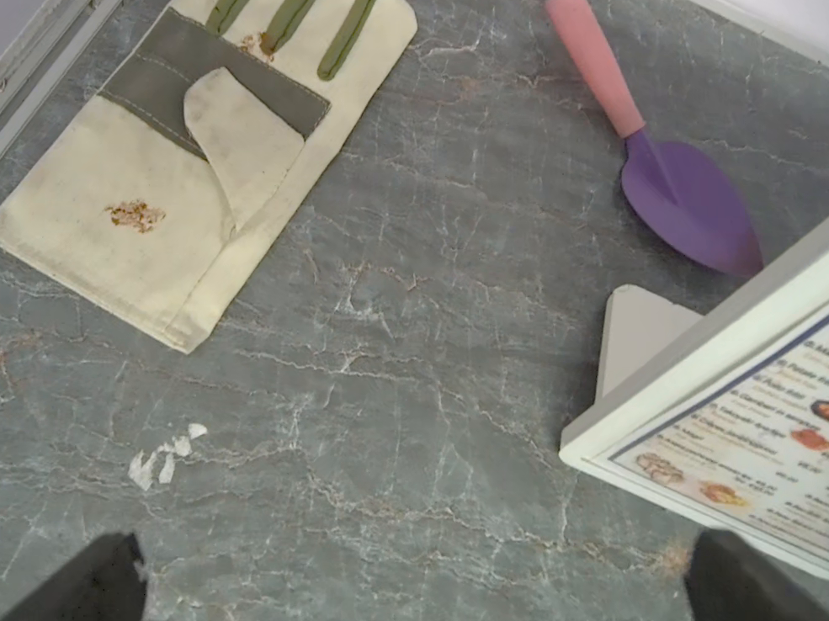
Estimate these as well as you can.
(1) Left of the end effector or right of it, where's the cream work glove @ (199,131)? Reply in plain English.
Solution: The cream work glove @ (199,131) is positioned to the gripper's left.
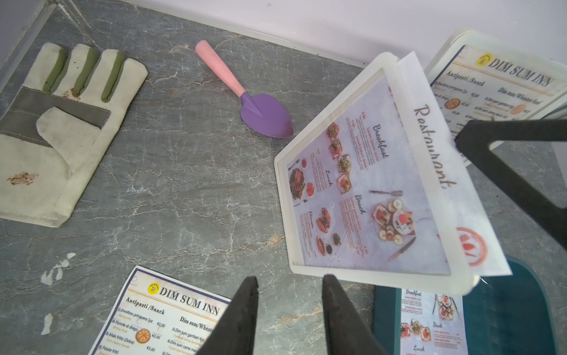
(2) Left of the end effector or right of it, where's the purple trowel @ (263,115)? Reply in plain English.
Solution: The purple trowel @ (263,115) is positioned to the gripper's left.
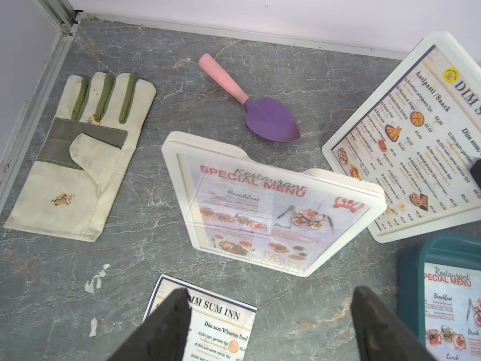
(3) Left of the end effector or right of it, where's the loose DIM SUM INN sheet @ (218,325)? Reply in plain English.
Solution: The loose DIM SUM INN sheet @ (218,325) is positioned to the gripper's left.
